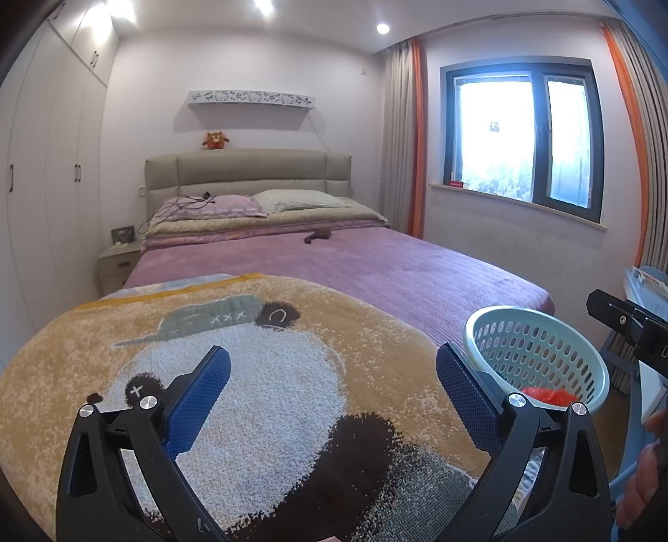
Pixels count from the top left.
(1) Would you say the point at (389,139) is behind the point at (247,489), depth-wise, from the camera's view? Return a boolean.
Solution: true
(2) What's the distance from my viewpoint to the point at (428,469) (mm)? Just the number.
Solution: 128
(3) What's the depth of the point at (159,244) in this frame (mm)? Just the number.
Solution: 1183
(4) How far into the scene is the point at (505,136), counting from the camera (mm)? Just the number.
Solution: 1492
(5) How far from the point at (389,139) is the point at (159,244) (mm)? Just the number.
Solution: 2313
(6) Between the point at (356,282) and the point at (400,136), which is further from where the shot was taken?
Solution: point at (400,136)
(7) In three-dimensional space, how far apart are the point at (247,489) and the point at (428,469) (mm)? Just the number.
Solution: 119
